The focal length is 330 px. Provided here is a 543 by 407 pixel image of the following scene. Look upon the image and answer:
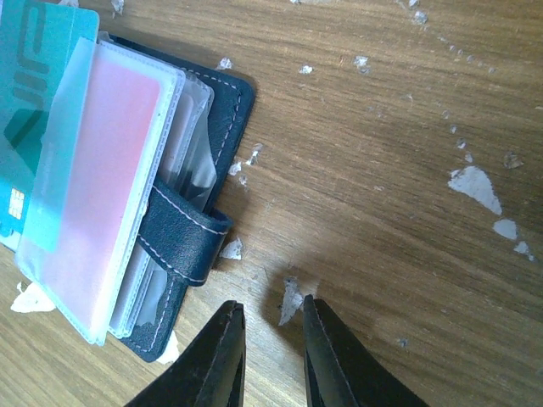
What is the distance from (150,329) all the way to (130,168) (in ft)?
0.187

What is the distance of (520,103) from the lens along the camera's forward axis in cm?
7.5

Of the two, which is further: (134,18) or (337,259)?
(134,18)

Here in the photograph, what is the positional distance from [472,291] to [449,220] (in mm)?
18

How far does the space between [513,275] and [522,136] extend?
0.106 feet

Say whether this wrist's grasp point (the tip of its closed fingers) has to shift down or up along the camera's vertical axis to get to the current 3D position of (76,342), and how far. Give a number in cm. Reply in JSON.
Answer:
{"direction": "down", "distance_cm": 2.6}

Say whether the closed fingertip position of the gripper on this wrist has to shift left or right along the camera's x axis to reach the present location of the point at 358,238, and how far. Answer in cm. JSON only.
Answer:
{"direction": "right", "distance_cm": 2.3}

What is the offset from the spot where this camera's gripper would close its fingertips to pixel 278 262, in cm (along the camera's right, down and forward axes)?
(0.1, -1.5, 0.5)

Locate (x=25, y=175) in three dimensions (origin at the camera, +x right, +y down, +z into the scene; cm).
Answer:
(-9.4, -1.1, 12.5)

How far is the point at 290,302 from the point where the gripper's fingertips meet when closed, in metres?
0.007

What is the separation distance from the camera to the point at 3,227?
143mm

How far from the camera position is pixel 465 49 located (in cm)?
7.9

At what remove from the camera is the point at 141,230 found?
10.1cm

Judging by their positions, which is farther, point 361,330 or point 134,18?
point 134,18

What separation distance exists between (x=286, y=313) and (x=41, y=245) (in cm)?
9.4

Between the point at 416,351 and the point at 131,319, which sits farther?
the point at 131,319

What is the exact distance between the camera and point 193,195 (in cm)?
10.3

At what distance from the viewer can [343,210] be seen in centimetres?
9.2

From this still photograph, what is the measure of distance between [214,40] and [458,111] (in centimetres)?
7.5

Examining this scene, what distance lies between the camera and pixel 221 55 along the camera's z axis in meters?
0.105

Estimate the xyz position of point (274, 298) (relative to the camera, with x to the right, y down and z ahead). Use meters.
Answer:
(0.000, 0.029, 0.102)

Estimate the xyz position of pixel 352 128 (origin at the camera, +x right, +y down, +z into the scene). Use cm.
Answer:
(2.2, -2.1, 9.0)

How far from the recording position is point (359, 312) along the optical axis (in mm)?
92

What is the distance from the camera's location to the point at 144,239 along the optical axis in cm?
10.1

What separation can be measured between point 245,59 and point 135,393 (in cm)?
12.9
